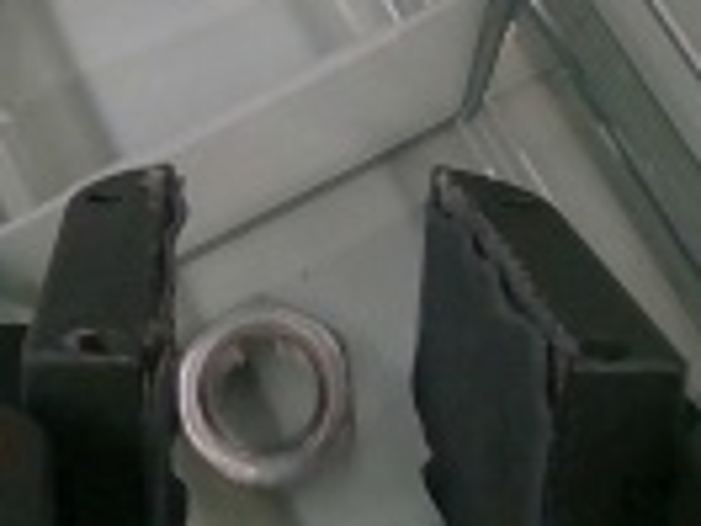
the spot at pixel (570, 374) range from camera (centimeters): 7
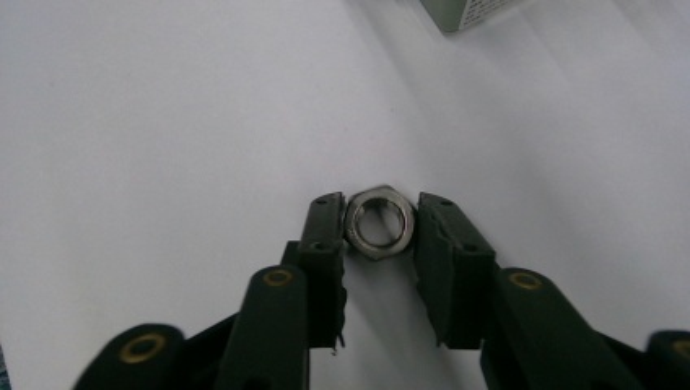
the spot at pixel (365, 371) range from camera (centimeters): 11
